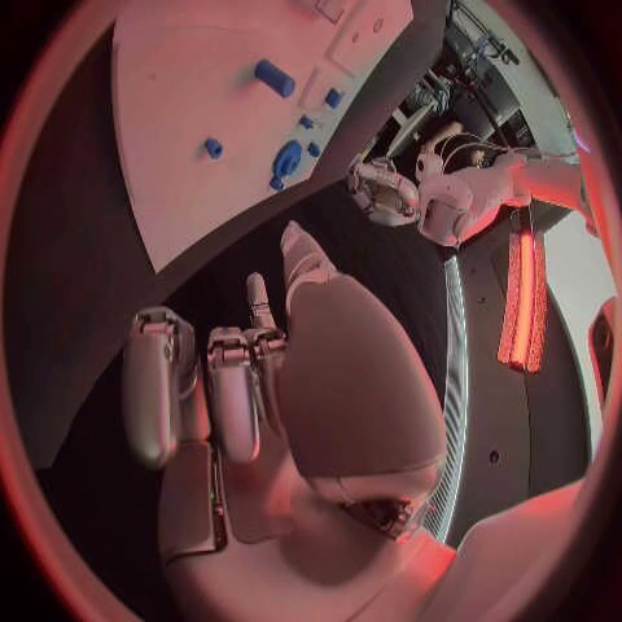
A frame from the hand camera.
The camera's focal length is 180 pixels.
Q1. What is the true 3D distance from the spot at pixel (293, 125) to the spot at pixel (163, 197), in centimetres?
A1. About 20 cm

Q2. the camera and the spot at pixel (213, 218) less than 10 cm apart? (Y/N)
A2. N

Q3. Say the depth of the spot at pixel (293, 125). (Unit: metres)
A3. About 0.21 m

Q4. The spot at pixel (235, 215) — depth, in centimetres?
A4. About 27 cm

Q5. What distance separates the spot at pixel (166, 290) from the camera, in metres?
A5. About 0.24 m

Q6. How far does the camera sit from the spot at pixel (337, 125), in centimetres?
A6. About 29 cm

